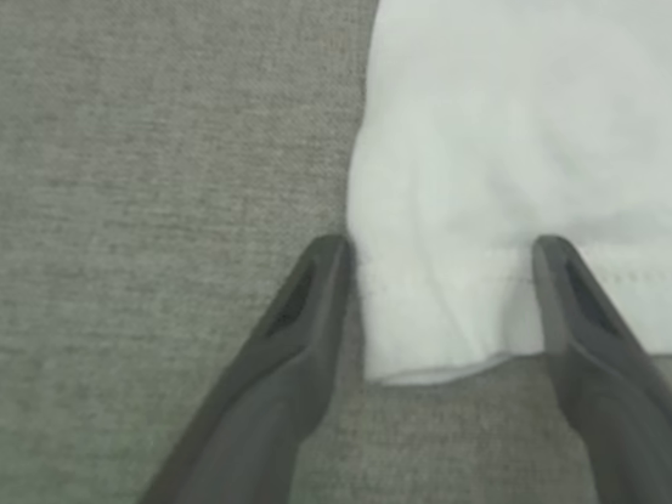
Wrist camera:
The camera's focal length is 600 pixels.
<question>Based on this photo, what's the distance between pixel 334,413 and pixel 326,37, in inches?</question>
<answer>Roughly 3 in.</answer>
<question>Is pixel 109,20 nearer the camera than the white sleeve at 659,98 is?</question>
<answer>nope</answer>
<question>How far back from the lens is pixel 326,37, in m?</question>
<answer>I'd say 0.13 m.</answer>
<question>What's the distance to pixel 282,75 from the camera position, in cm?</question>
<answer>Roughly 12 cm from the viewpoint.</answer>
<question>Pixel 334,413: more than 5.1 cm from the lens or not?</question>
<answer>yep</answer>
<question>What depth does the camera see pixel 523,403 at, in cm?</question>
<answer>Around 10 cm.</answer>
